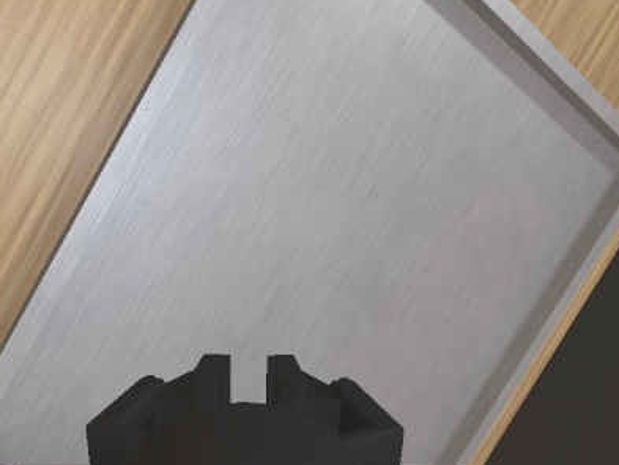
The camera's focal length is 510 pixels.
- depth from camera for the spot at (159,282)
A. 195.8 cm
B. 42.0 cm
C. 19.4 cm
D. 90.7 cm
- C. 19.4 cm
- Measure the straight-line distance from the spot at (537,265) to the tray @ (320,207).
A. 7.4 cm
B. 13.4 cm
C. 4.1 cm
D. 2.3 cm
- B. 13.4 cm
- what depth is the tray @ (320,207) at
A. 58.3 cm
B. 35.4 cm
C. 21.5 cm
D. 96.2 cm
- C. 21.5 cm
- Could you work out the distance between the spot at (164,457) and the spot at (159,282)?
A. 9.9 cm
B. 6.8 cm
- A. 9.9 cm
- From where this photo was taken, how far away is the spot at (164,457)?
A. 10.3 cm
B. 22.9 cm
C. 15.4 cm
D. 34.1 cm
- A. 10.3 cm
